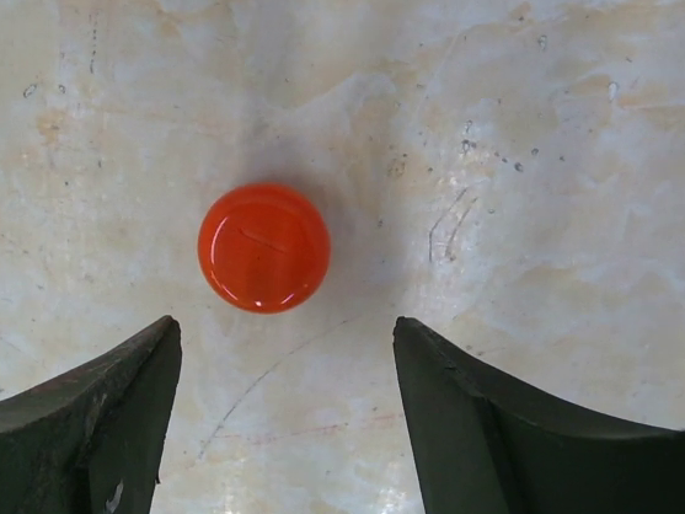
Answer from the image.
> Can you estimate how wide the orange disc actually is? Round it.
About 5 centimetres.
